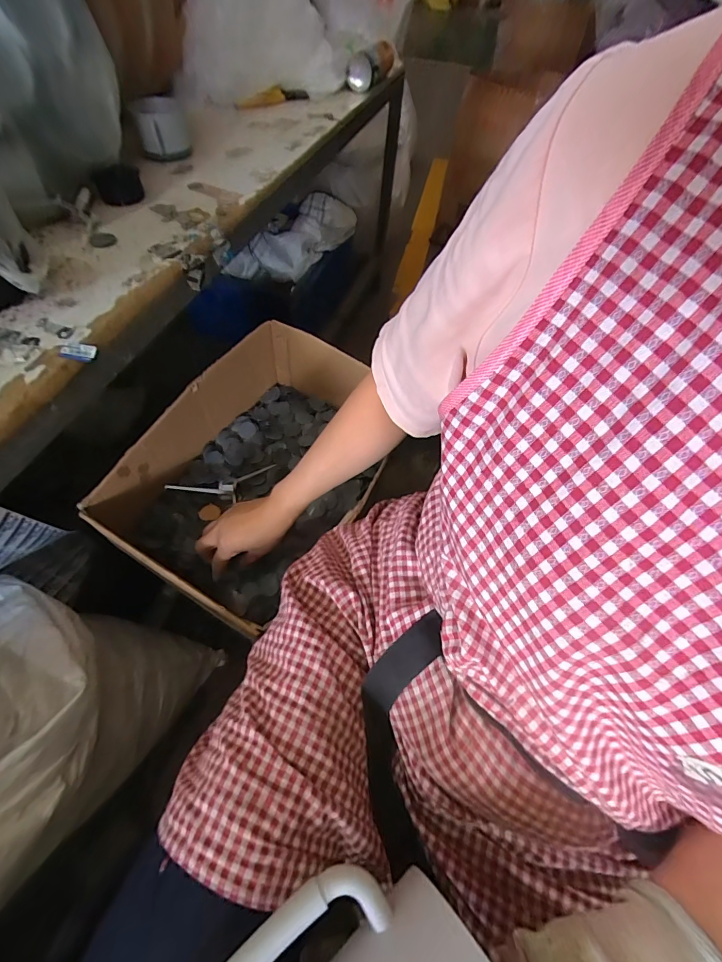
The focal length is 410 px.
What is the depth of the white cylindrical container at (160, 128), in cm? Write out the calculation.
Edges: (151, 96), (173, 161)
Real span ≈ 11.7 cm
Span in pixels = √((173 − 151)² + (161 − 96)²) = 69 px
Distance from the camera = focal length × real span ÷ span in pixels = 410 × 11.7 ÷ 69 = 69.5 cm
